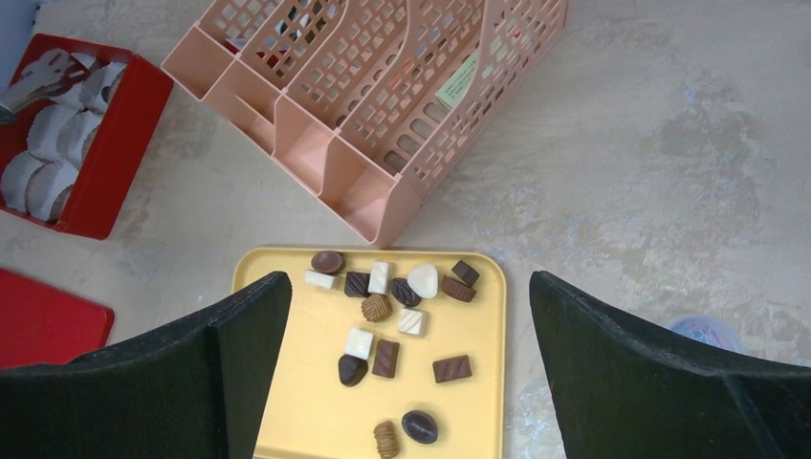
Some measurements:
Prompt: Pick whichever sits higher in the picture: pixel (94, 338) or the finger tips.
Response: The finger tips are higher in the picture.

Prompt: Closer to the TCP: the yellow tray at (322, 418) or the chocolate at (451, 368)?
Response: That would be the chocolate.

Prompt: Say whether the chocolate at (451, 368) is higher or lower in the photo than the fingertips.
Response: In the photo, the chocolate at (451, 368) appears lower than the fingertips.

